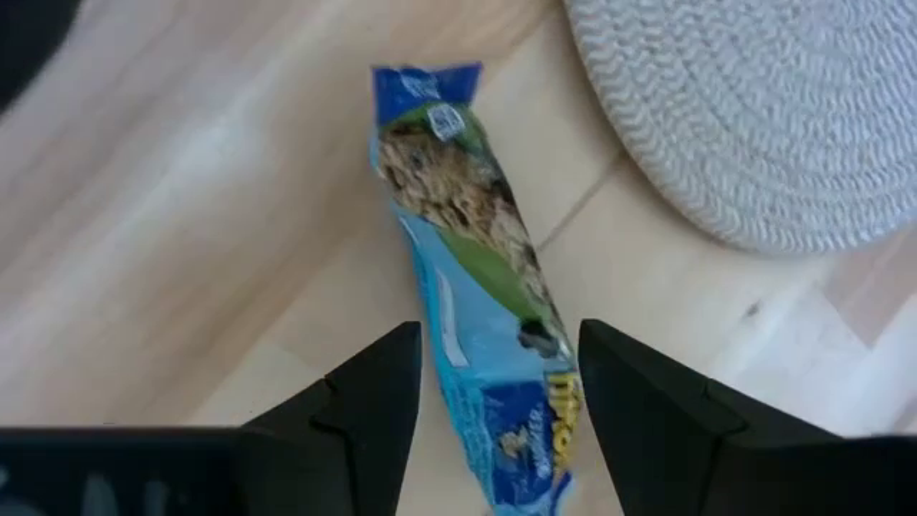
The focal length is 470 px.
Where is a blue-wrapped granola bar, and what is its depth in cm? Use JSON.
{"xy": [480, 273], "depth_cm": 11.8}
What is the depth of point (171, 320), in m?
0.122
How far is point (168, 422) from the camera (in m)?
0.122
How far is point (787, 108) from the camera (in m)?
0.157
